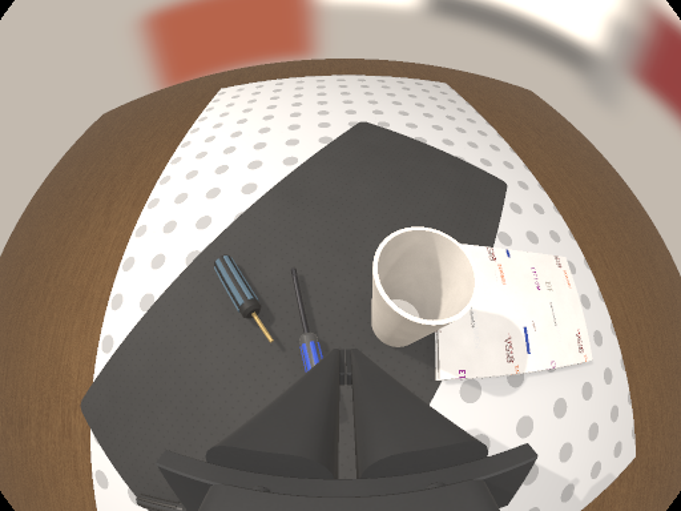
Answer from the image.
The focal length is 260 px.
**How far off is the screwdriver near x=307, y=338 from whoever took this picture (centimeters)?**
21.8 centimeters

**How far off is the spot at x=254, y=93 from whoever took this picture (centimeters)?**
56.9 centimeters

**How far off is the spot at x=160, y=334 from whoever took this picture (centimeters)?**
22.6 centimeters

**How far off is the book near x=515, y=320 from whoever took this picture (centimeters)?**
23.0 centimeters

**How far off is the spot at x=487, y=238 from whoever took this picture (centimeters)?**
30.4 centimeters

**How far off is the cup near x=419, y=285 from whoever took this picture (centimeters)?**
22.5 centimeters

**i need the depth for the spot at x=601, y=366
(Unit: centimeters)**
19.3 centimeters

